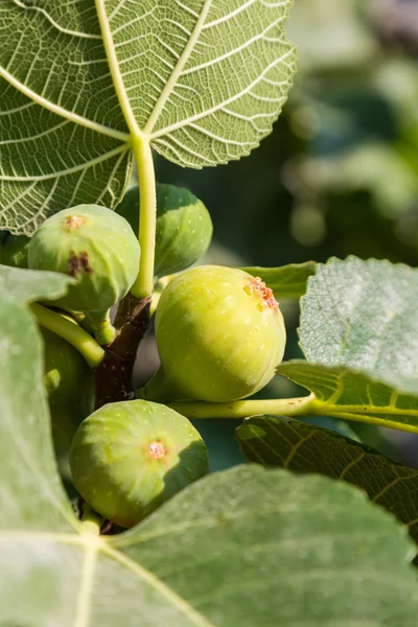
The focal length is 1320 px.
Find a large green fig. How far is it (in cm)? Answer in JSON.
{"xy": [215, 337], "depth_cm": 39.7}
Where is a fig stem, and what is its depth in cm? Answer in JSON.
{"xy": [145, 217], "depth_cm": 42.1}
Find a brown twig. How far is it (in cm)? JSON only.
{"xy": [122, 351], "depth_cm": 41.7}
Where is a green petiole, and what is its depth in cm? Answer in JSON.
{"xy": [70, 333], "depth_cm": 40.9}
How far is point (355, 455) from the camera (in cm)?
41.4
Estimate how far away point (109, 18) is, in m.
0.43
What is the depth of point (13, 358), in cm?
33.4
